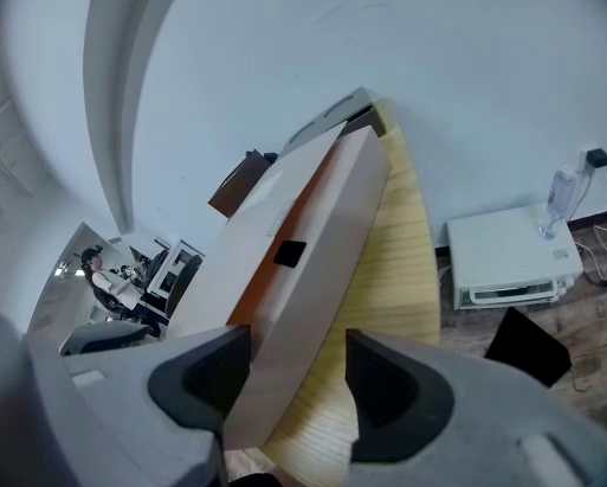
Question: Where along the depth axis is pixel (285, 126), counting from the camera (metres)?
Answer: 0.461 metres

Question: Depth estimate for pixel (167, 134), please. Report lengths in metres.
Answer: 0.556 metres

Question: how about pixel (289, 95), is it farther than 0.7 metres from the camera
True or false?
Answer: False

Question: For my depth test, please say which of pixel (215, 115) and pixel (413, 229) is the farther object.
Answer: Pixel (215, 115)

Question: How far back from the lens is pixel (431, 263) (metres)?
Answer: 0.111 metres

